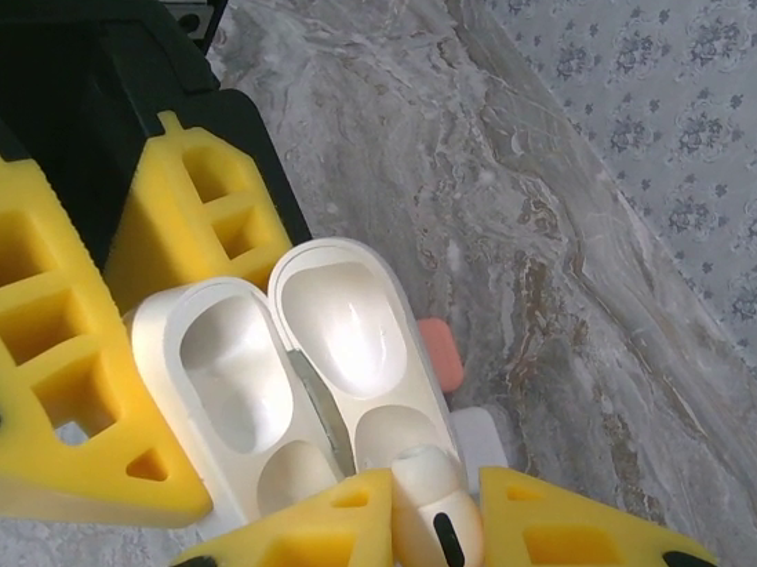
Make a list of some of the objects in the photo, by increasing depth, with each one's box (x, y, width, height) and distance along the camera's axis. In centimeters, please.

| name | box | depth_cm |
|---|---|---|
| white plastic object | [128, 277, 214, 261] | 8.8 |
| white plastic object | [269, 239, 197, 248] | 9.1 |
| white plastic object | [450, 407, 59, 88] | 39.0 |
| pink eraser | [418, 317, 47, 76] | 41.4 |

